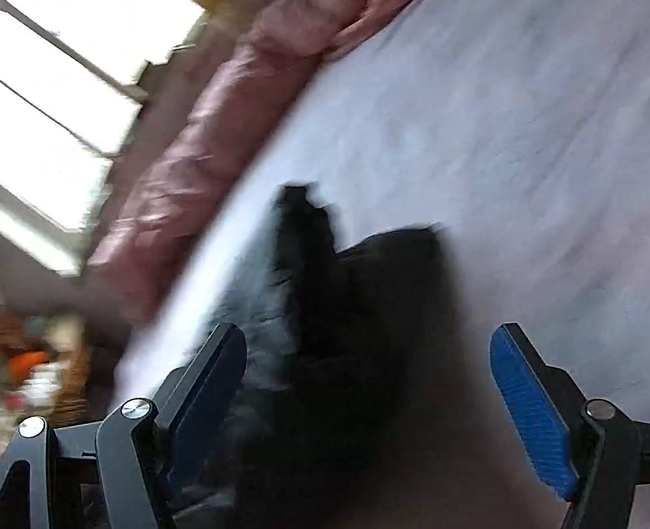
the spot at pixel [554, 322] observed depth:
15.4 cm
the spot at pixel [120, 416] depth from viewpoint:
7.4 cm
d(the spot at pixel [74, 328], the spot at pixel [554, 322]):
185.3 cm
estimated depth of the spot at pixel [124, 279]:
105.9 cm
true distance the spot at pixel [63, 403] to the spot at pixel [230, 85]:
129.1 cm
